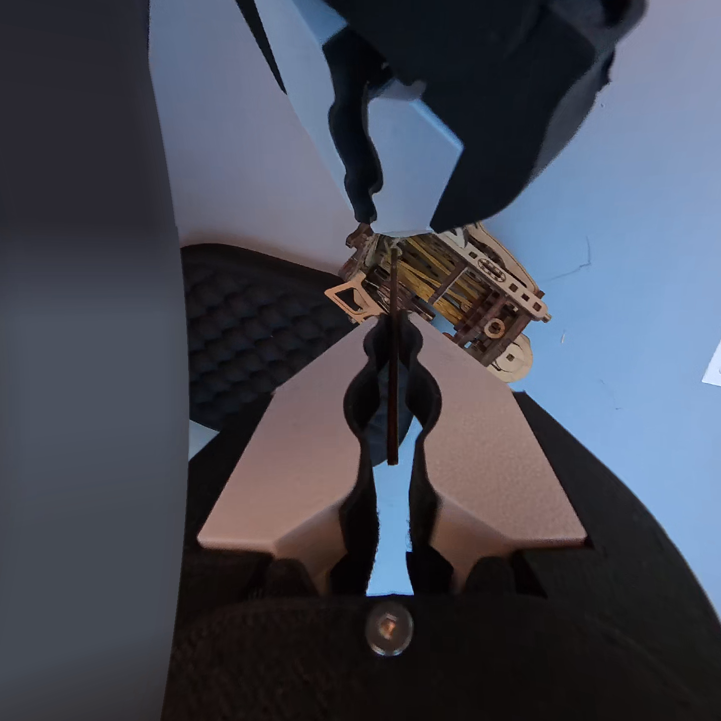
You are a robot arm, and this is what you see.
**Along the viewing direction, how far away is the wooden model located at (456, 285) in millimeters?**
170

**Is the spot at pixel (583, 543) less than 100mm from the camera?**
yes

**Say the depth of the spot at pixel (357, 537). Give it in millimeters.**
76

